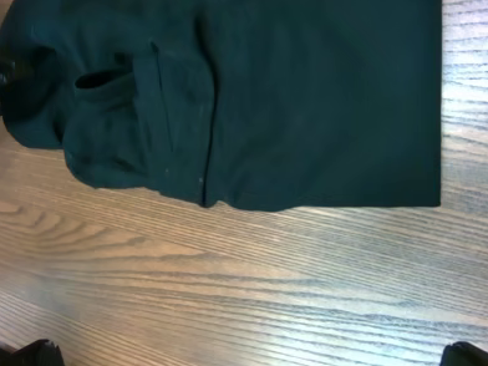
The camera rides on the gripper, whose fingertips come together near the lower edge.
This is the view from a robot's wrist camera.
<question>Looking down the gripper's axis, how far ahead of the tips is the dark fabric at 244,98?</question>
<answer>10.3 inches</answer>
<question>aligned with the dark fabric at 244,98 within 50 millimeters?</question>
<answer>Yes</answer>
